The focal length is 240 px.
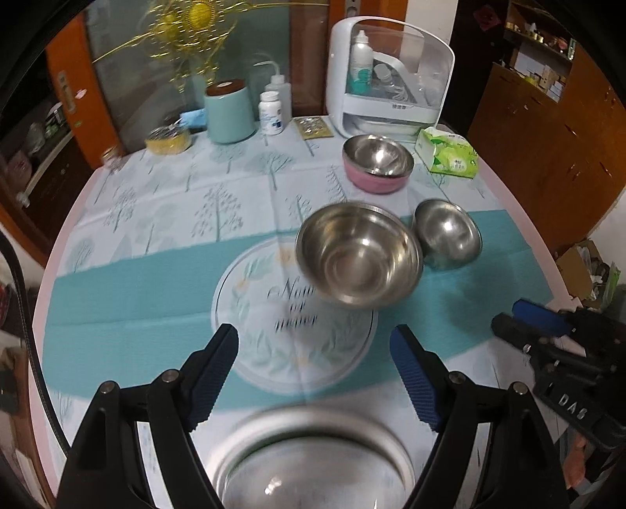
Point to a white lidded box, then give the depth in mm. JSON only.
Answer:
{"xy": [387, 78], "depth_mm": 349}

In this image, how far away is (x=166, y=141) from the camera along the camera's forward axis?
0.429 m

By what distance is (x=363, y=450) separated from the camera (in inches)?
7.31

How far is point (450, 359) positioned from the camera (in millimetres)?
250

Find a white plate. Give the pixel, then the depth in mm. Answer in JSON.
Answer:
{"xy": [313, 462], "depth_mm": 178}

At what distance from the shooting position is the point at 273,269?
310 millimetres

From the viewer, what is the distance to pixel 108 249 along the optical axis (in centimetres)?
31.8

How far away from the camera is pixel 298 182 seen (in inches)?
15.79

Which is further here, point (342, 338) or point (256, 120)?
point (256, 120)

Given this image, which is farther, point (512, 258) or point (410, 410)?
point (512, 258)

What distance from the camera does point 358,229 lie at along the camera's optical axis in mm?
318

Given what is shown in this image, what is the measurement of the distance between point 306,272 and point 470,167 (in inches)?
18.05

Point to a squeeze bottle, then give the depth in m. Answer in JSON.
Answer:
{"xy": [280, 90], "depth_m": 0.440}

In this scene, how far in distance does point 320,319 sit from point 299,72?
0.608 metres

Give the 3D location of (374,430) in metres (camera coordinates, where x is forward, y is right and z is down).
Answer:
(0.197, 0.064, 0.167)

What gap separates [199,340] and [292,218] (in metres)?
0.217

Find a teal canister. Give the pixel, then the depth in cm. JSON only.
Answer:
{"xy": [229, 114], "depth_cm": 41.1}

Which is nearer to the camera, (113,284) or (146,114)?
(113,284)

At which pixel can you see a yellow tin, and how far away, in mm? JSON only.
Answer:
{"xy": [168, 139], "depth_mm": 427}

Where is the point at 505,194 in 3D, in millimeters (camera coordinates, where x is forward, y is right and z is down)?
(434, 481, -175)

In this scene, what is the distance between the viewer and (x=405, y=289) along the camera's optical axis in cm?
25.0

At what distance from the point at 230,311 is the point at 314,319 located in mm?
102

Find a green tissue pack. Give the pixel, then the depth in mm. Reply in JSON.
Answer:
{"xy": [448, 155], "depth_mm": 411}
